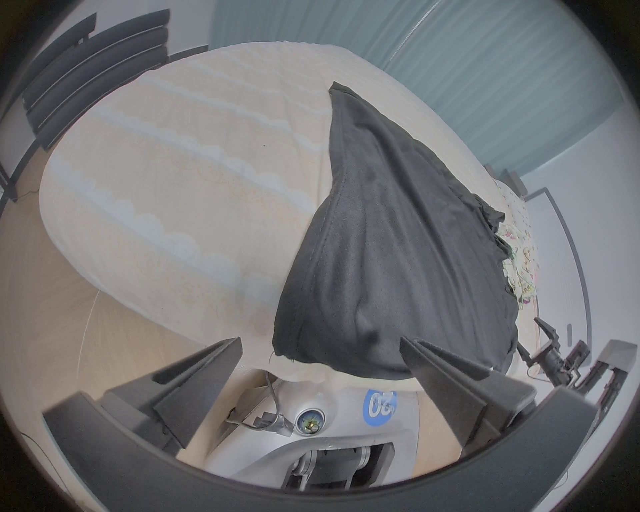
please estimate depth for the spot at pixel <286, 293>
107 millimetres

Who's closer to the camera, the spot at pixel <319, 261> or the spot at pixel <278, 118>?
the spot at pixel <319, 261>

From where this photo was taken, how far away is the spot at pixel <249, 128>?
140 millimetres

